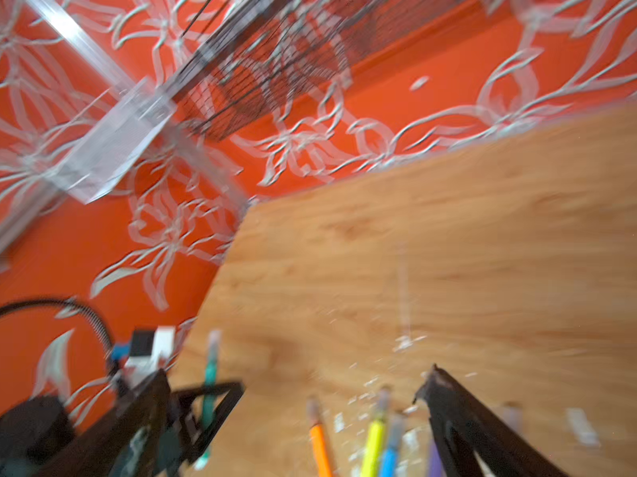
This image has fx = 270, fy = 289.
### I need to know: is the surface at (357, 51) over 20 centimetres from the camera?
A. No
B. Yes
B

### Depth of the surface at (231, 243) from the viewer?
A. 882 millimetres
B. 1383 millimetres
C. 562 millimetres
A

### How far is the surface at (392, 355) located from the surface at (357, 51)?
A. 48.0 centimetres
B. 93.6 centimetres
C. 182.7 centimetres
A

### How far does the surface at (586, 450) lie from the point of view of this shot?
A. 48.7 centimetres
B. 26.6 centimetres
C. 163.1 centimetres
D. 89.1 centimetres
B

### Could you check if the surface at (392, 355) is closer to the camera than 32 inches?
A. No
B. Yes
B

